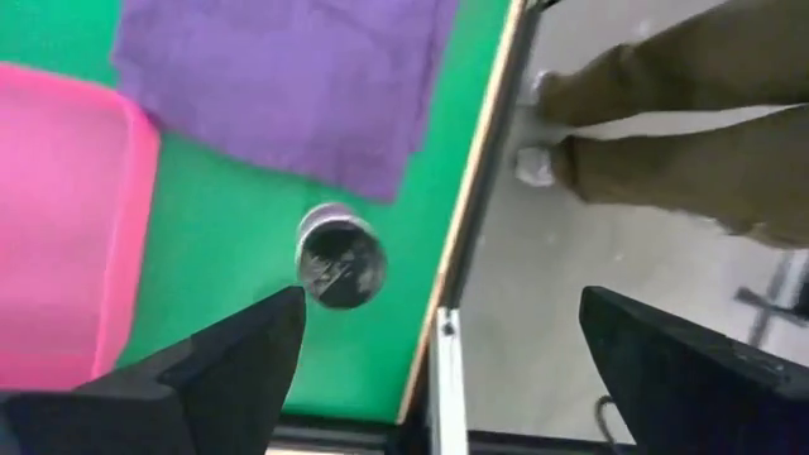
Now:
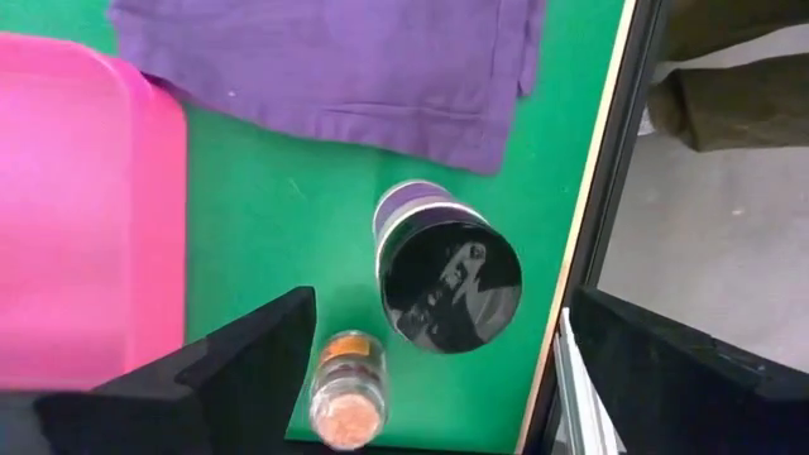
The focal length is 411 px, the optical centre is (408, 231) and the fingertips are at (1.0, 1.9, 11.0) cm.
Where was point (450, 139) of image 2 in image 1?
[361, 175]
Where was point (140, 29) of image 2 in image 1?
[137, 74]
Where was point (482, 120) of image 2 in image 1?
[384, 165]
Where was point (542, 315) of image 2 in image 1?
[419, 314]
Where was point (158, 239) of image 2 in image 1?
[130, 234]
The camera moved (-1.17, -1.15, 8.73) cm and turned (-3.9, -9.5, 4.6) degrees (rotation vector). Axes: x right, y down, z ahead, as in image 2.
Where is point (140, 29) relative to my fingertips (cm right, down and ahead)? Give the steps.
Match in image 1: (137, 74)
Lens distortion: small
Corrected for the turn = (137, 74) rotated by (3.9, 9.5, -4.6) degrees = (209, 75)
Shift in x = 209 − 140 = 69 px
Pixels from centre = 209 − 408 = -199 px
Depth = (focal length × move right − pixels from centre × move ahead) / shift = (411 × (-1.17) − (-199) × 8.73) / 69 = (-480.87 − (-1737.27)) / 69 = 1256.4 / 69 = 18.2 cm
Right of the camera ≈ -12.0 cm
Down from the camera ≈ -9.1 cm
From the fingertips = (right, down, depth) − fingertips = (-12.0, -9.1, 18.2) − (1.0, 1.9, 11.0) = (-13.0, -11.0, 7.2) cm
Would closing now pinch that exact spot? no
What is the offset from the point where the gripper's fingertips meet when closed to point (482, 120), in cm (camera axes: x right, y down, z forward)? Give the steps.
Match in image 1: (384, 165)
Lens distortion: small
Corrected for the turn = (384, 165) rotated by (3.9, 9.5, -4.6) degrees = (446, 135)
Shift in x = 446 − 482 = -36 px
Pixels from centre = 446 − 408 = 38 px
Depth = (focal length × move right − pixels from centre × move ahead) / shift = (411 × (-1.17) − 38 × 8.73) / (-36) = (-480.87 − 331.74) / (-36) = -812.61 / (-36) = 22.6 cm
Right of the camera = (x − centre x) × depth / focal length = (482 − 408) × 22.6 / 411 = 4.1 cm
Down from the camera = (y − centre y) × depth / focal length = (120 − 231) × 22.6 / 411 = -6.1 cm
From the fingertips = (right, down, depth) − fingertips = (4.1, -6.1, 22.6) − (1.0, 1.9, 11.0) = (3.1, -8.0, 11.6) cm
Would closing now pinch that exact spot? no
